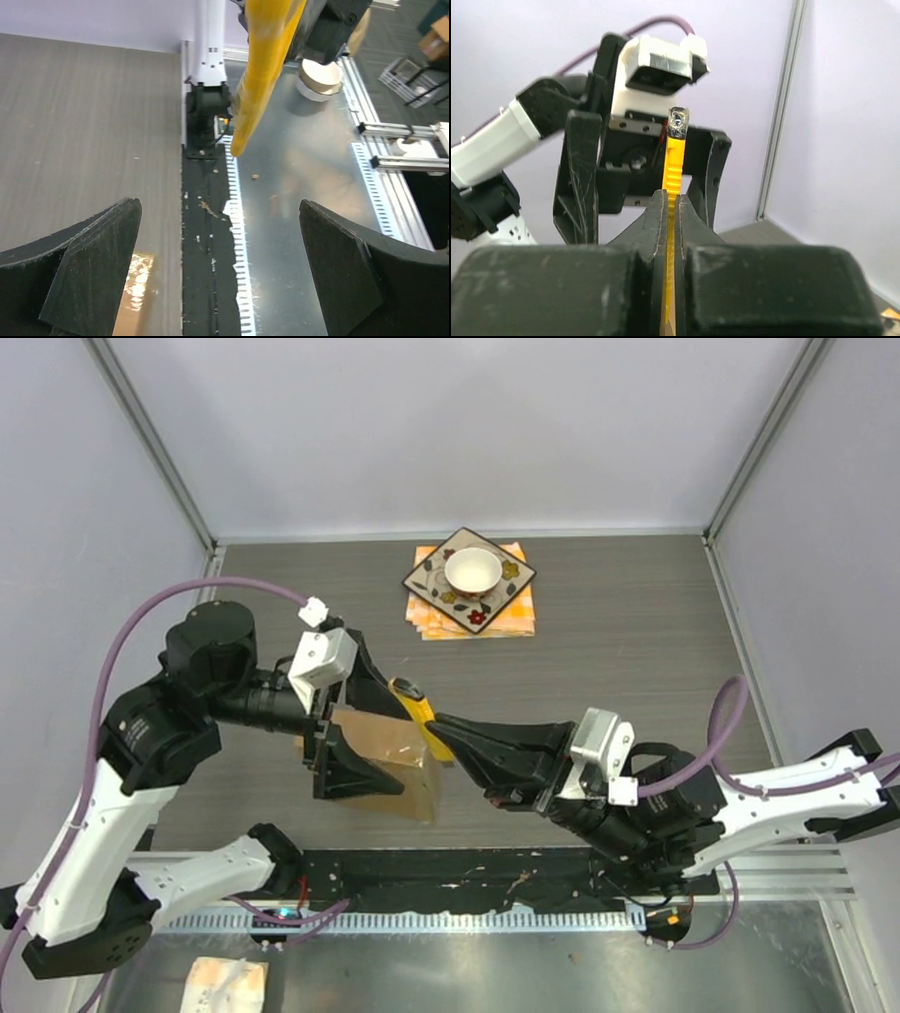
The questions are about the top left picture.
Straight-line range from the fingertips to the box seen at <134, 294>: 158 millimetres.
